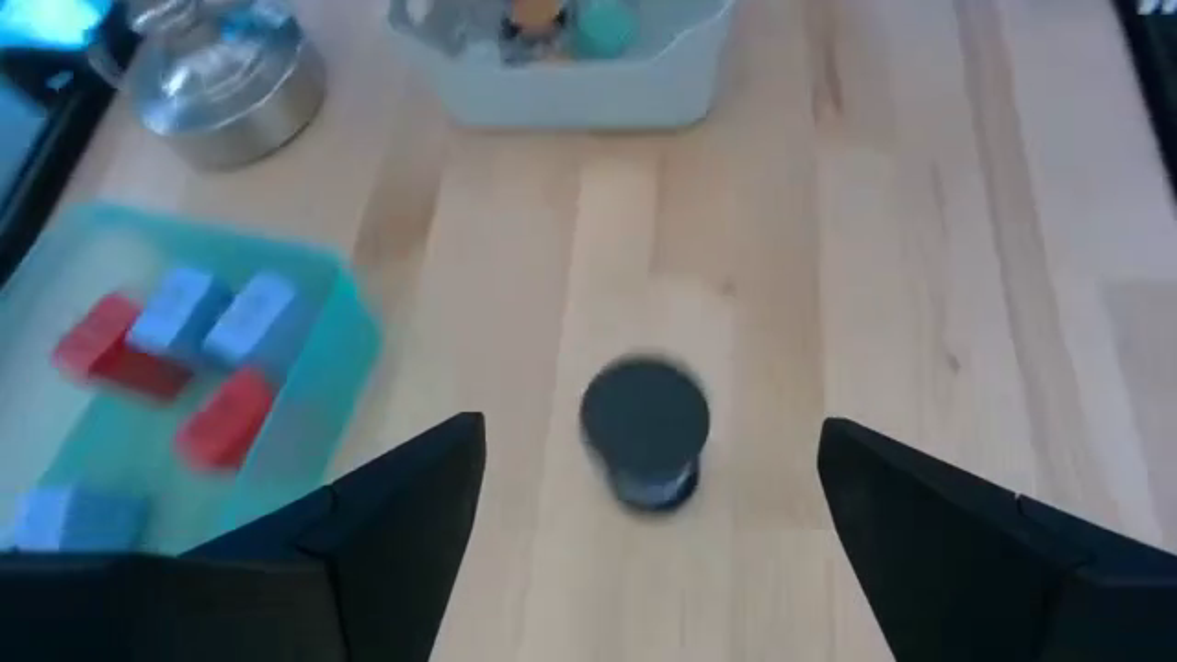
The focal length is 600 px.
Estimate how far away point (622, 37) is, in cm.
40.3
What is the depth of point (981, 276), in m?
0.32
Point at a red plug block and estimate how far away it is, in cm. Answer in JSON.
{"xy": [96, 357], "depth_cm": 29.9}
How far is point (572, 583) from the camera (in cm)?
28.4
